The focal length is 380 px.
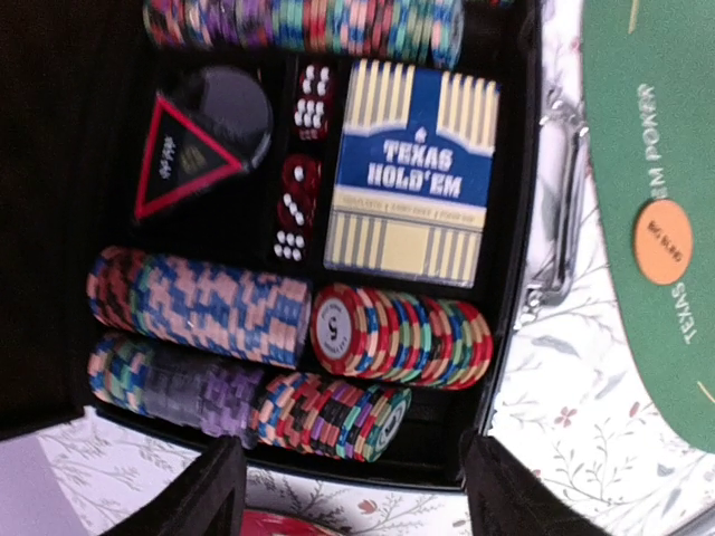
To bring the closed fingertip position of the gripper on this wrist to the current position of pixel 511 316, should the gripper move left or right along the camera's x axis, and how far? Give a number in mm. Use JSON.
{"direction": "right", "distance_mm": 67}

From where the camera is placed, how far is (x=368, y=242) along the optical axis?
16.1cm

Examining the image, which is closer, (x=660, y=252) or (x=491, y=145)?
(x=491, y=145)

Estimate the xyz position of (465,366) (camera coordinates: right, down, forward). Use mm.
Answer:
(47, 43, 151)

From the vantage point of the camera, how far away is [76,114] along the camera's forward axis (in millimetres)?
144

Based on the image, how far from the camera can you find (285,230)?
16.8cm

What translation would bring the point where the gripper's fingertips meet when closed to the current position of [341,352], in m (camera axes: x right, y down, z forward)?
(-0.005, -0.014, 0.065)

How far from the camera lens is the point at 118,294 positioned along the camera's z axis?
0.493 feet

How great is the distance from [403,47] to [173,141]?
0.116m

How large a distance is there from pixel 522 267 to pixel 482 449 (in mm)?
89

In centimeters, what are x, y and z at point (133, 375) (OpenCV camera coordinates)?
(-10.4, 5.3, 15.5)

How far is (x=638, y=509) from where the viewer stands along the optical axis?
188 mm

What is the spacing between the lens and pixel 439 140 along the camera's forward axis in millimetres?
153

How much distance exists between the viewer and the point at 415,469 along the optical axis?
0.169 metres

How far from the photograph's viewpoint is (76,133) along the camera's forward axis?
0.480 ft

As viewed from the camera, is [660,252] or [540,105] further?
[660,252]

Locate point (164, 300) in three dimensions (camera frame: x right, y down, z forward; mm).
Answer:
(-80, 16, 148)

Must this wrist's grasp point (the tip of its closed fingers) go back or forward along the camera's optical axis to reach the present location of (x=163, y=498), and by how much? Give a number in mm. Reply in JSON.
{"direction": "back", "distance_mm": 34}

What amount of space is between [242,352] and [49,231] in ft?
0.369

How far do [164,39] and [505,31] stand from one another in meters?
0.171

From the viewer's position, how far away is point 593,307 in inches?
7.14

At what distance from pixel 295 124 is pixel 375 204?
0.054 meters

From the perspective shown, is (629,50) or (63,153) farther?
(629,50)

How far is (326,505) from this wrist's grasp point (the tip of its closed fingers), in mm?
140

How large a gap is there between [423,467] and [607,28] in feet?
0.899
